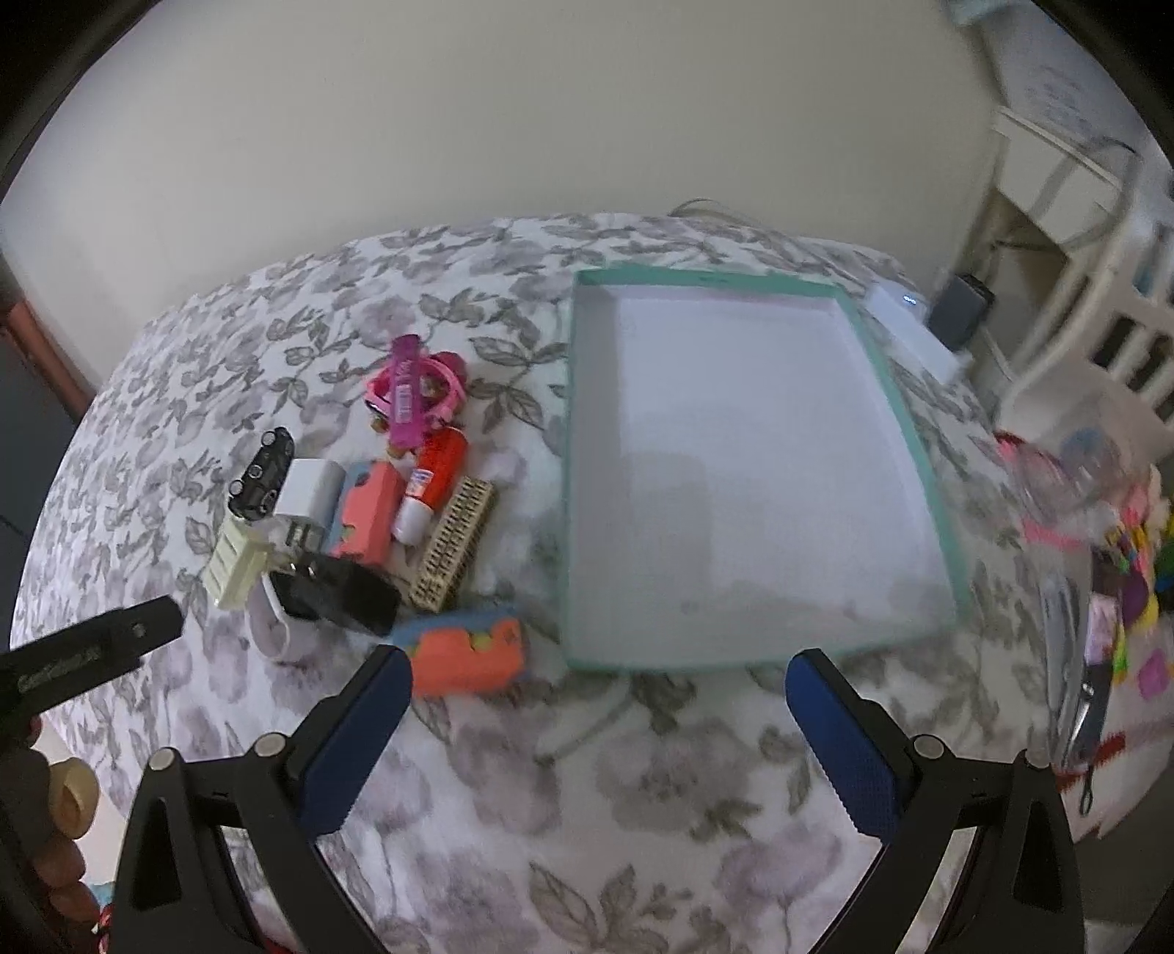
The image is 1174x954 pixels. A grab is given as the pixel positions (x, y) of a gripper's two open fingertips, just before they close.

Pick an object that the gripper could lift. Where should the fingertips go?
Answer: [[328, 636], [352, 549]]

